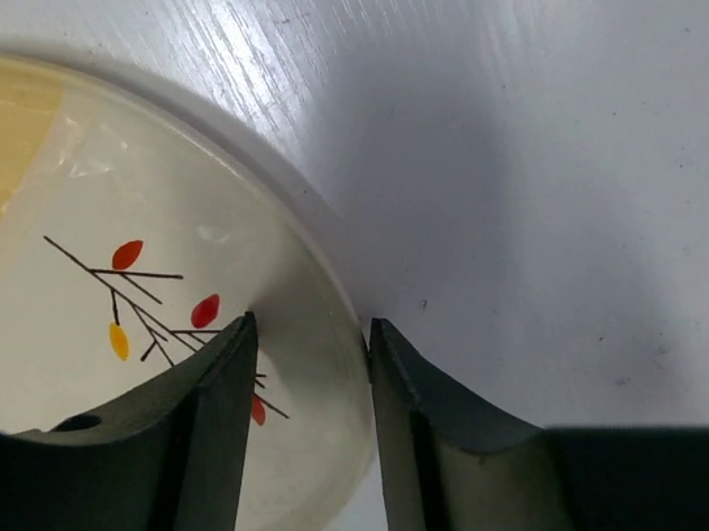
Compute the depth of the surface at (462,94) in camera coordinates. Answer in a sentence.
In this image, the depth of the surface at (462,94) is roughly 12.2 centimeters.
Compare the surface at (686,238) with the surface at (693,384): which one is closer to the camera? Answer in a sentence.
Comparing the surface at (686,238) with the surface at (693,384), the nearer to the camera is the surface at (686,238).
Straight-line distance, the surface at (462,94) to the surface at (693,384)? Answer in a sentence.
The surface at (693,384) lies at a distance from the surface at (462,94) of about 11.1 centimeters.
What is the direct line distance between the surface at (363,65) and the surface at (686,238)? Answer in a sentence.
The vector from the surface at (363,65) to the surface at (686,238) has a length of 9.3 centimeters.
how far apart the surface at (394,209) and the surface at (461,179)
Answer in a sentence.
The real-world distance between the surface at (394,209) and the surface at (461,179) is approximately 1.9 centimeters.
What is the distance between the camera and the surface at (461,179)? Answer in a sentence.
The scene depth at the surface at (461,179) is 13.2 centimeters.
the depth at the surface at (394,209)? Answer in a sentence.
The camera is separated from the surface at (394,209) by 13.8 centimeters.
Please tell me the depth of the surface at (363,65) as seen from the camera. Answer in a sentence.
Seen from the camera, the surface at (363,65) lies at a depth of 12.2 centimeters.
